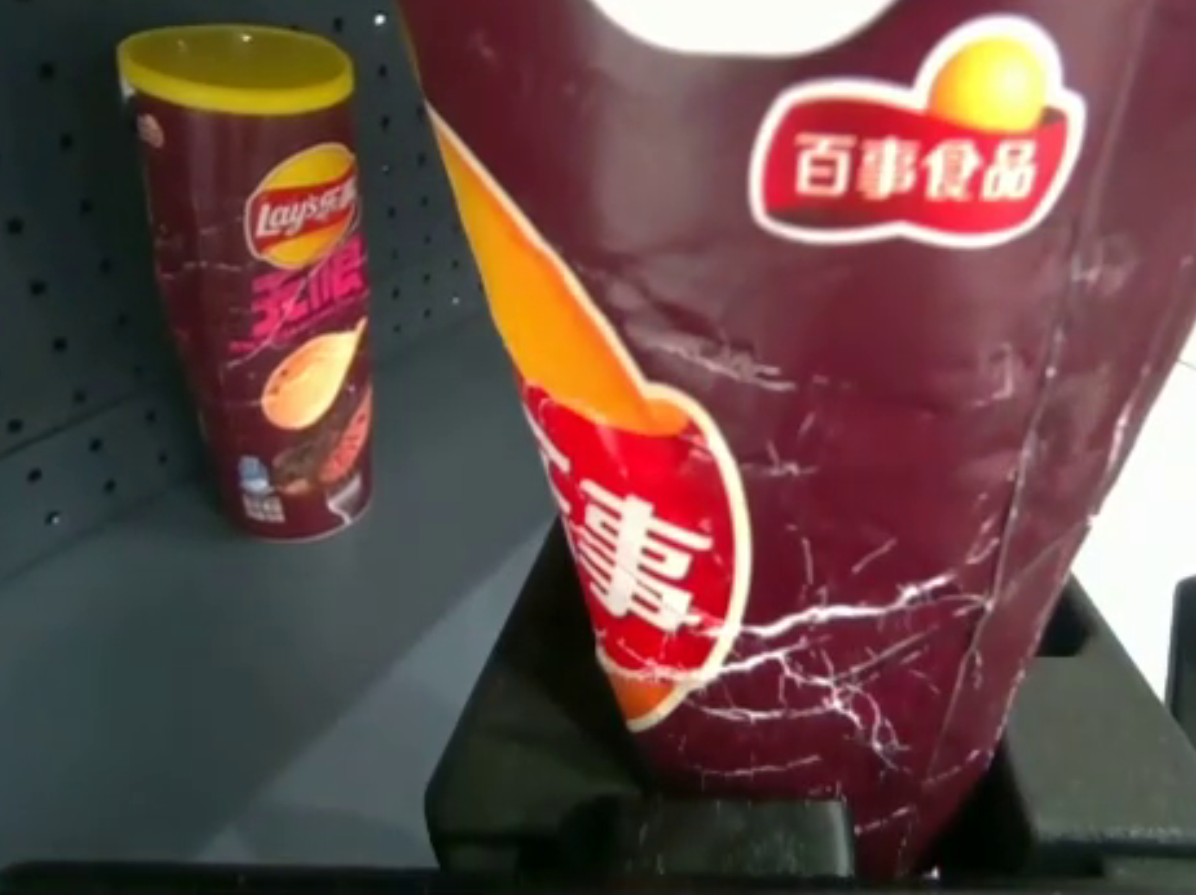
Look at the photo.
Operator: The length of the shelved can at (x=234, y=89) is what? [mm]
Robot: 205 millimeters.
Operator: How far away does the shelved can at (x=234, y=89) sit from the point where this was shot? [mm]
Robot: 271 millimeters.
